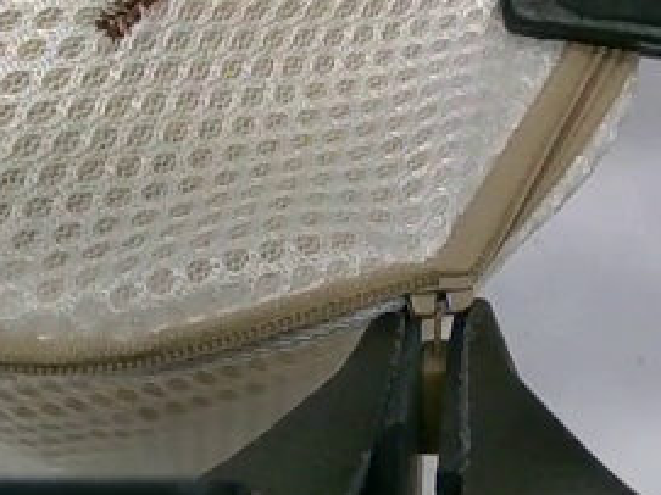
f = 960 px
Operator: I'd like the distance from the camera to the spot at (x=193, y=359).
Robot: 12.5cm
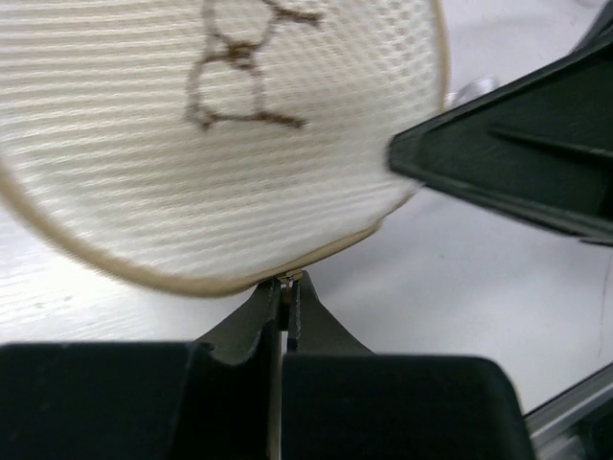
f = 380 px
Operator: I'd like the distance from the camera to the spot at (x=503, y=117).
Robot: 12.4cm
